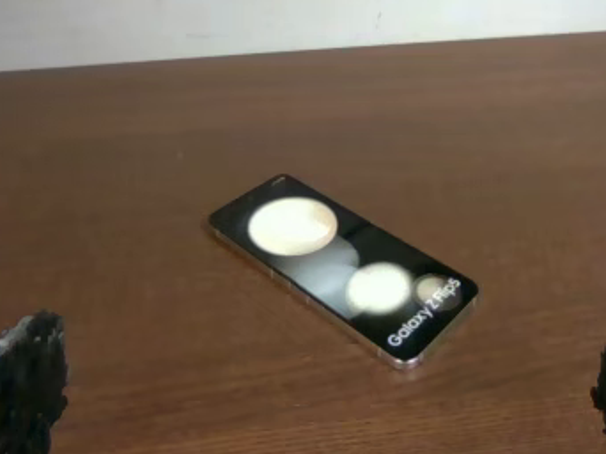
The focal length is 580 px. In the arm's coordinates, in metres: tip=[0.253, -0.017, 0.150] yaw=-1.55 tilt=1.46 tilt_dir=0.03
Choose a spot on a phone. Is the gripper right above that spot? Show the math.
Phone: at (383, 288)
Spot straight below the gripper: below the image
Gap right in the image ≈ 0.018 m
Gap up in the image ≈ 0.171 m
Image right, in the arm's axes = (cos(yaw), sin(yaw)) = (cos(-1.55), sin(-1.55)) = (0.021, -1.000)
Image up, in the arm's axes = (-sin(yaw), cos(yaw)) = (1.000, 0.021)
Move = gap right × image right + gap up × image up = 0.018 × (0.021, -1.000) + 0.171 × (1.000, 0.021) = (0.171, -0.014) m
Goal = tip + move = (0.253, -0.017) + (0.171, -0.014) = (0.424, -0.031) m
Distance to move = √(0.171² + (-0.014)²) = 0.172 m
Lined up (within 0.02 m)? 0.172 ≥ 0.02, so no
